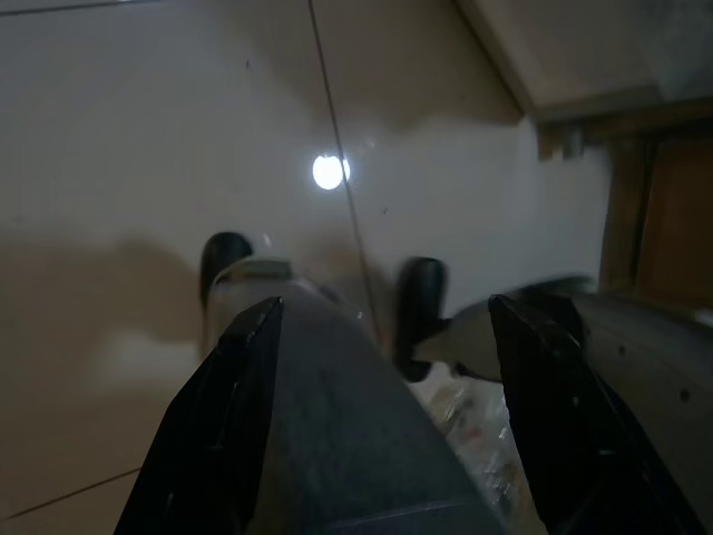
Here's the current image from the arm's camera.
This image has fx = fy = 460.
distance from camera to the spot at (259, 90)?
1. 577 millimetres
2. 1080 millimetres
1

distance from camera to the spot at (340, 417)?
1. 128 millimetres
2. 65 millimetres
1

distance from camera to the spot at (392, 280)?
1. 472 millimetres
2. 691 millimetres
2

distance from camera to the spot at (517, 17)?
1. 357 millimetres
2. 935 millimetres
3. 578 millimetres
3

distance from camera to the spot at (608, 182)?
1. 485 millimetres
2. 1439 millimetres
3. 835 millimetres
3

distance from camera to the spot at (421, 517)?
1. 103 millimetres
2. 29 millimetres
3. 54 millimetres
1

